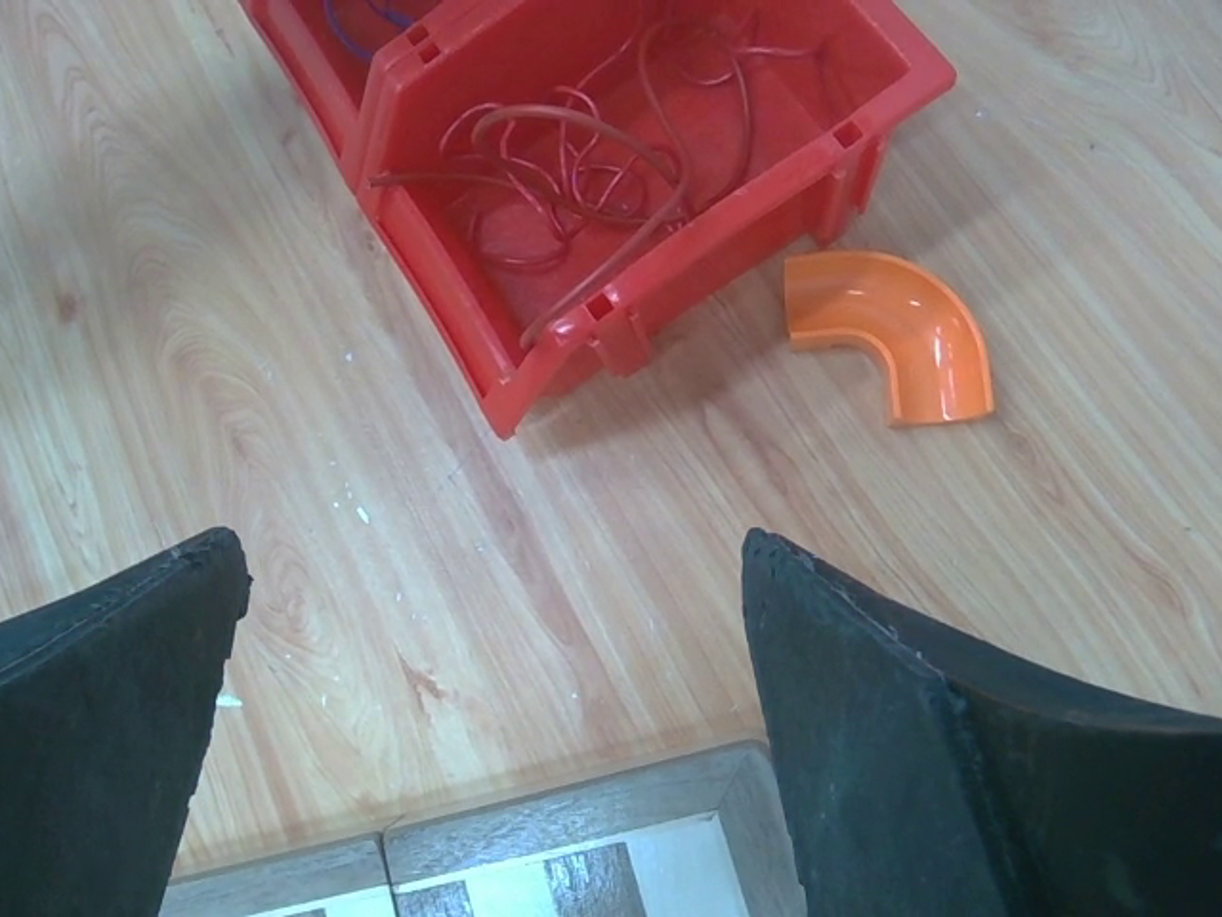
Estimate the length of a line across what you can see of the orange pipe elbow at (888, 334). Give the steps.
True size ~ 5.9 cm
Opposite edges: (888, 255), (888, 421)
Size in pixels = 421 - 255 = 166 px
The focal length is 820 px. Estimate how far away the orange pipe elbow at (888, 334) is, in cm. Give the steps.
Depth = focal length * true size / size in pixels = 820 * 5.9 / 166 = 29.1 cm
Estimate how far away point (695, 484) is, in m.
0.31
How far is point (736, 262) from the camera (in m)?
0.30
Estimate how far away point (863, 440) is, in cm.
30.0
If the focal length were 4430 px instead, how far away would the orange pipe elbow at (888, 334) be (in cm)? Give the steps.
Depth = focal length * true size / size in pixels = 4430 * 5.9 / 166 = 157.5 cm
